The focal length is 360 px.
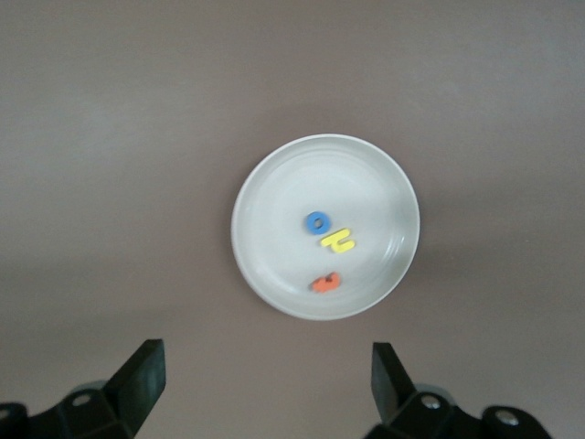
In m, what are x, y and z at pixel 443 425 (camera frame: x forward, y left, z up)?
(0.095, -0.040, -0.055)

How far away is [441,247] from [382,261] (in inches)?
2.83

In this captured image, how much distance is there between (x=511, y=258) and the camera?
41.7cm

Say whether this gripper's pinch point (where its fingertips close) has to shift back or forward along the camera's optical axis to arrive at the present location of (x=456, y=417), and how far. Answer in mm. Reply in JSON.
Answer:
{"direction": "back", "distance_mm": 63}

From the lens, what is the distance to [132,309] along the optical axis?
1.307 feet

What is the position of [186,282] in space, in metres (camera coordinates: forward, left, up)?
(0.397, 0.121, -0.069)

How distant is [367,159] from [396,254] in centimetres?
11.1

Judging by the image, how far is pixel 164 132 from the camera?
0.368m

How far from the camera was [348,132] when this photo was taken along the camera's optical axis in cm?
38.1

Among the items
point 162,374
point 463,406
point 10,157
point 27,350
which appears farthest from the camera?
point 463,406

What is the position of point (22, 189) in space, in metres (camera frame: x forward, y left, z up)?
(0.368, 0.286, 0.033)

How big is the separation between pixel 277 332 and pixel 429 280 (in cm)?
18.9

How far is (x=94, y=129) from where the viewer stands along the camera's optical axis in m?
0.363

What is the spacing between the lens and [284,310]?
39.1 cm

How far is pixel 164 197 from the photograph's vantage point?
1.244 feet

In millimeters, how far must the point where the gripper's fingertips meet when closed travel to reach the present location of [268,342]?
267

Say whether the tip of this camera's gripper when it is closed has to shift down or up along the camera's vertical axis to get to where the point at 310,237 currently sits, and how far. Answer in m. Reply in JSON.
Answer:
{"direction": "up", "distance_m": 0.041}

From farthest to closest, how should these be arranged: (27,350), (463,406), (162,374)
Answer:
(463,406)
(27,350)
(162,374)

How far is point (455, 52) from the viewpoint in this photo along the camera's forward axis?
14.69 inches

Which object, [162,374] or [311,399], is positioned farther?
[311,399]

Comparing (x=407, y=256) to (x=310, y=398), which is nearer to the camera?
(x=407, y=256)

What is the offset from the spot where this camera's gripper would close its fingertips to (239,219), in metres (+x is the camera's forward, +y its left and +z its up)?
(0.205, 0.047, 0.061)

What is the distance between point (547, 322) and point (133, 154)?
0.524 m

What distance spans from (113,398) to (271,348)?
1.054ft

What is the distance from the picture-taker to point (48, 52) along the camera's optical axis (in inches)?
13.69

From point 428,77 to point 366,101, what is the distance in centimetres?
7.1

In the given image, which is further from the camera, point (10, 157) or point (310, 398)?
point (310, 398)
